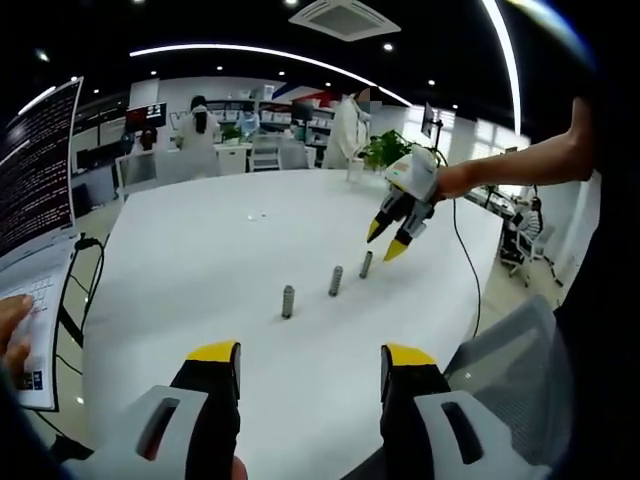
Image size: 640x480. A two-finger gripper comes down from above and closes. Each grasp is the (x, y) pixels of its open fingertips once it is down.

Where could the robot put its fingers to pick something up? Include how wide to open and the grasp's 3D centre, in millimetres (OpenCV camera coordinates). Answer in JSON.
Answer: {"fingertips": [[325, 281], [345, 282]], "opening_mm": 35, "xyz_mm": [35, 55, 351]}

